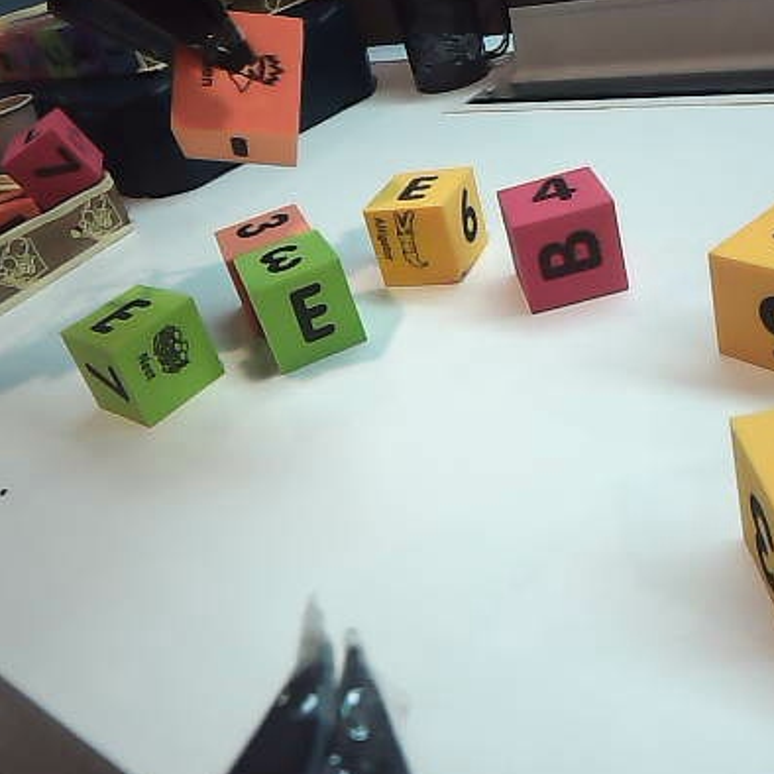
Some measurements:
The green block at 142,350 is roughly 6.8 centimetres across.
